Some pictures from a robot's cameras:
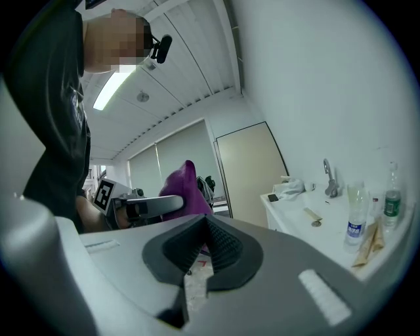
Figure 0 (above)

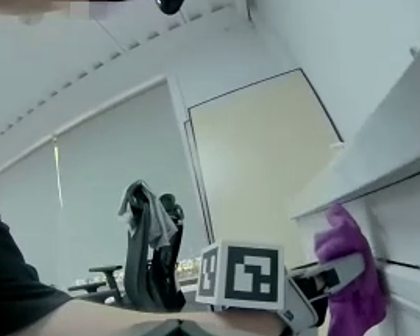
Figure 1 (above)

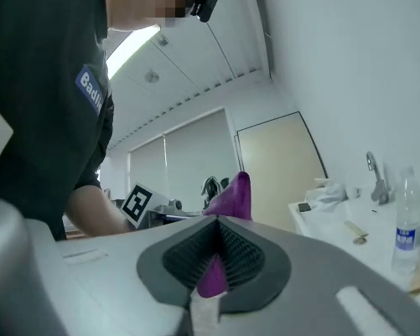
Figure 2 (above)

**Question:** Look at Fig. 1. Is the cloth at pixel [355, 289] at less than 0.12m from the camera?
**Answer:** No.

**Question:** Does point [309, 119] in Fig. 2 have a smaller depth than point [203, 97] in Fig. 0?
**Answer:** Yes.

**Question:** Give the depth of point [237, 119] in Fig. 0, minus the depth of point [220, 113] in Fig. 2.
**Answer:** -0.5m.

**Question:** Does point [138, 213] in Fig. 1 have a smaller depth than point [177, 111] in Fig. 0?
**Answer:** Yes.

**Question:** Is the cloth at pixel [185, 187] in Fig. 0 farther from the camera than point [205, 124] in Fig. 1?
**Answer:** No.

